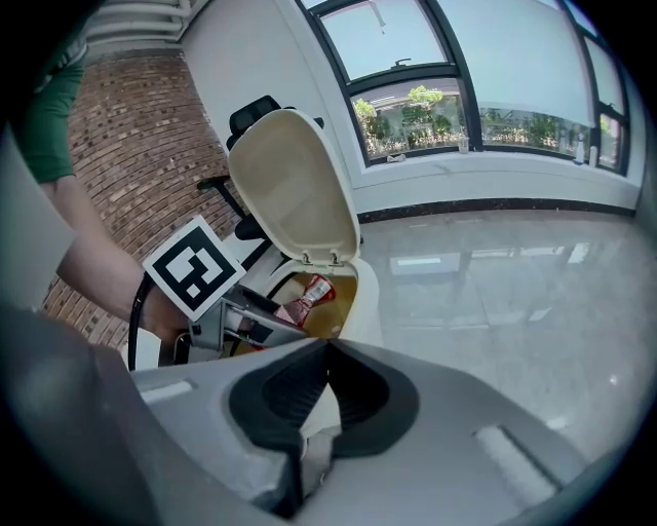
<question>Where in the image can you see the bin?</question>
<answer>(x=361, y=299)</answer>
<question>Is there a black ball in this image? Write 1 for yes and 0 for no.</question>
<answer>0</answer>
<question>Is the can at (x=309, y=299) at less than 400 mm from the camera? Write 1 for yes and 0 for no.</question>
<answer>1</answer>
